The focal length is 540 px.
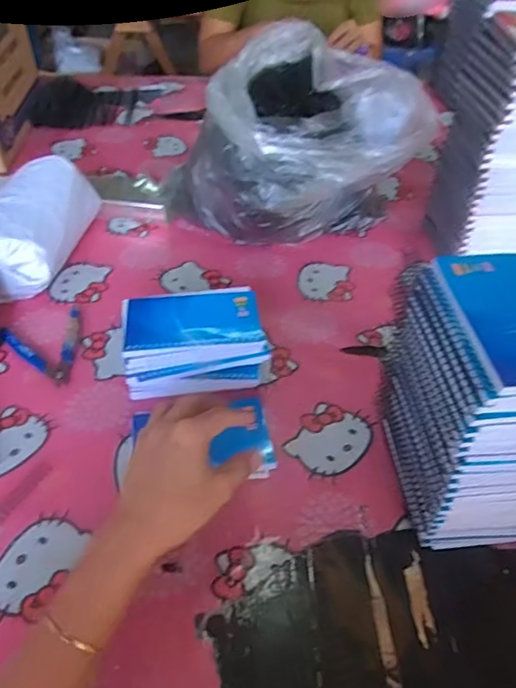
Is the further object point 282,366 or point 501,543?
point 282,366

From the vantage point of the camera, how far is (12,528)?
0.463 metres

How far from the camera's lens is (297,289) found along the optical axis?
695mm

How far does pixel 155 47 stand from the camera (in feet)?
7.478

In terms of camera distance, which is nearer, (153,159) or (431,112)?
(431,112)

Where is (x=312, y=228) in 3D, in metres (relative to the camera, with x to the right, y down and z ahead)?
(0.075, -0.160, 0.740)

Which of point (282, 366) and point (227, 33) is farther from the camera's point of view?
point (227, 33)

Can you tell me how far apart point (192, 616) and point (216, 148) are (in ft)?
1.795

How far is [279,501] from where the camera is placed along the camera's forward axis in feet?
1.580

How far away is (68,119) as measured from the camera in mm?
1046

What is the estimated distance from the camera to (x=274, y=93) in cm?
68.1

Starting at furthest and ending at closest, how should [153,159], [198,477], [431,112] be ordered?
[153,159]
[431,112]
[198,477]

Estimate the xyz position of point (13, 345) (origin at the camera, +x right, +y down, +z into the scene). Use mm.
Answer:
(-276, 2, 605)

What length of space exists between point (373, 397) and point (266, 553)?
0.663 ft

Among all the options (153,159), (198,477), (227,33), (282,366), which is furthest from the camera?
(227,33)

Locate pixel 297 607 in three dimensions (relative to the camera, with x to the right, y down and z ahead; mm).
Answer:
(31, 205, 417)

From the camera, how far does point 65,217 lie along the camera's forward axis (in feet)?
2.177

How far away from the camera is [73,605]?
322mm

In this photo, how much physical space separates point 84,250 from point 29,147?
34.4cm

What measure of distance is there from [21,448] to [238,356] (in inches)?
8.98

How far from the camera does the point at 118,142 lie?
99.9cm

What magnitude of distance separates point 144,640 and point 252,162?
0.544 m

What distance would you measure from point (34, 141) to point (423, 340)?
2.779 feet
